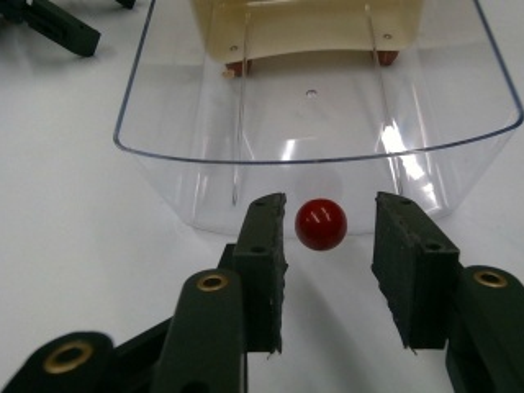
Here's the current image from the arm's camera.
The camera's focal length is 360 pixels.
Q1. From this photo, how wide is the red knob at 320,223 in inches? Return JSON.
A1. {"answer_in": 0.6}

